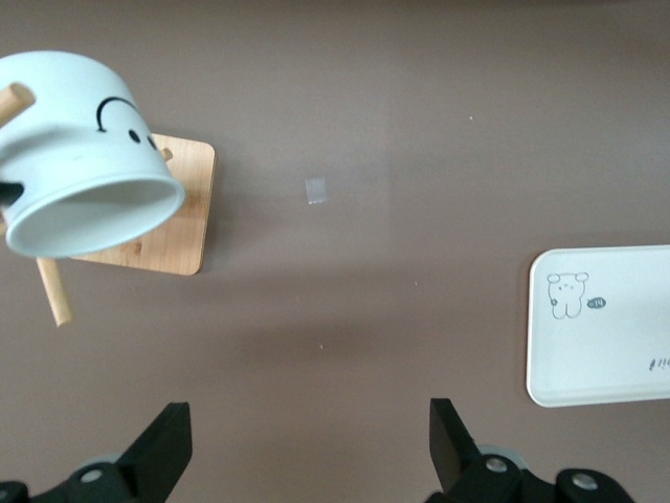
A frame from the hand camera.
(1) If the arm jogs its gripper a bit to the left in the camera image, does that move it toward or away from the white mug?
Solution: Toward.
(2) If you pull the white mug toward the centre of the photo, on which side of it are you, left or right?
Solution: Right.
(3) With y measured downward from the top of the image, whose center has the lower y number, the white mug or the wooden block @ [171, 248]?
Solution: The white mug.
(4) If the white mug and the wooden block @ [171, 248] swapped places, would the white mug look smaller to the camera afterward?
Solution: Yes.
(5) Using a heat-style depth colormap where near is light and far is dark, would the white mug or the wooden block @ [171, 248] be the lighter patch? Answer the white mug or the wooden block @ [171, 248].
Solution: The white mug.
